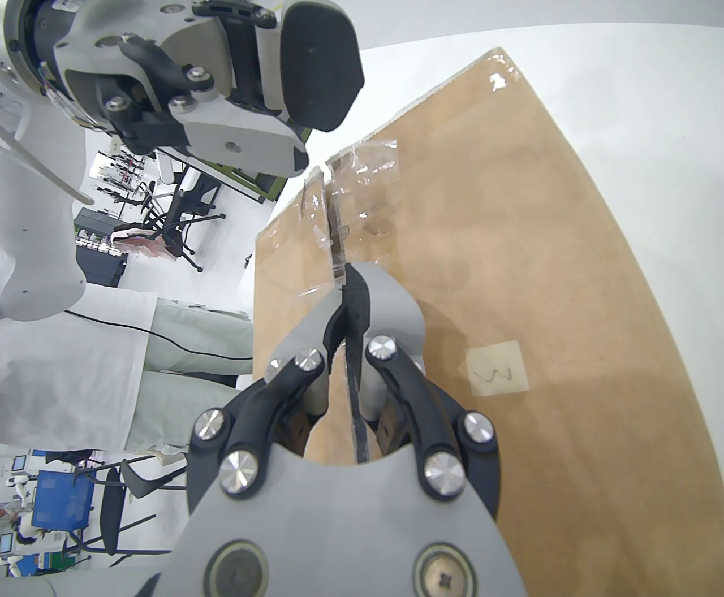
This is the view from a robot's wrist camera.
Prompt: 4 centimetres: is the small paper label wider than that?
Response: No.

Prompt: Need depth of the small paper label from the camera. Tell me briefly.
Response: Somewhere near 10.0 centimetres.

